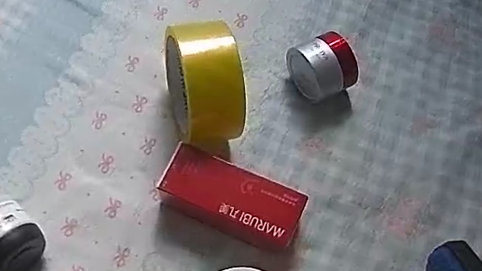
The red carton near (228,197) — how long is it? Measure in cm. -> Roughly 10.3 centimetres.
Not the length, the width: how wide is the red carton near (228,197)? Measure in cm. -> Roughly 4.7 centimetres.
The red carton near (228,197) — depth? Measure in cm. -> Roughly 36.2 centimetres.
